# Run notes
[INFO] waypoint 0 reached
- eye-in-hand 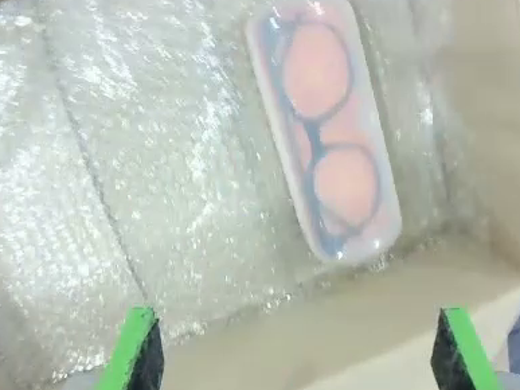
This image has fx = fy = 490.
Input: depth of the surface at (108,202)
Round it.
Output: 29 centimeters
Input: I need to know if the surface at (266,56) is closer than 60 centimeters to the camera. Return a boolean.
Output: true
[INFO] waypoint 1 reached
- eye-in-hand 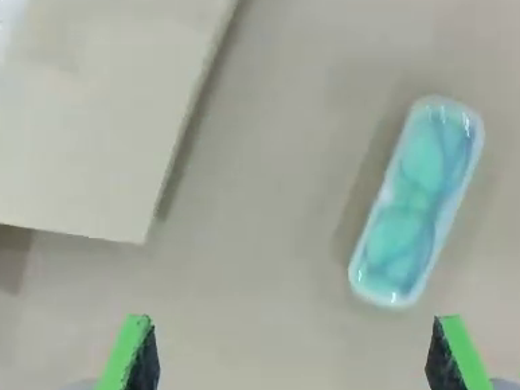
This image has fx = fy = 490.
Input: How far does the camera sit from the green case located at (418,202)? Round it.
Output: 34 centimeters
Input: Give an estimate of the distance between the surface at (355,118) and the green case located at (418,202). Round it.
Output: 8 centimeters
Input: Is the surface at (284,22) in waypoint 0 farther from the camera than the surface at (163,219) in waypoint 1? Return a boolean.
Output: false
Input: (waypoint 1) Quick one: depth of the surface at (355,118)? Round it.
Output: 35 centimeters
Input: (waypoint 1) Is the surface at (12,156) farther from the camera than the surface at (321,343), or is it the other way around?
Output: the surface at (321,343)
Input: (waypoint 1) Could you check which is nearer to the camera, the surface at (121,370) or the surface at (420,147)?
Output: the surface at (121,370)
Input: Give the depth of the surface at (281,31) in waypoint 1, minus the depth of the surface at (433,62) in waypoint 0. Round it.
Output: 7 centimeters
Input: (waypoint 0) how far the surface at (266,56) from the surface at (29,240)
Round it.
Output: 18 centimeters
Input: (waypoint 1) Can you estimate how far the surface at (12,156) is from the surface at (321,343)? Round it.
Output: 27 centimeters
